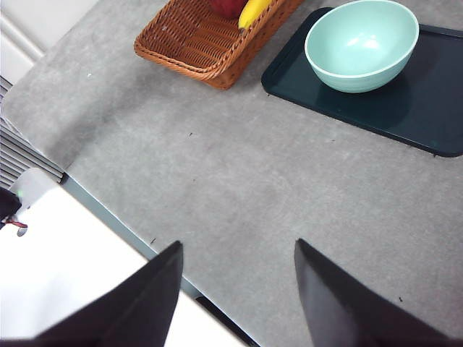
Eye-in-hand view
(1) Do you know how far the fingertips are from the teal bowl at <359, 46>? A rough figure will do.
Solution: ~0.39 m
(2) How far must the jaws travel forward to reach the level of the black tray at <417, 110>? A rough figure will do.
Solution: ~0.26 m
(3) Is the black tray at <417, 110> leftward or rightward of the gripper?
Solution: Right
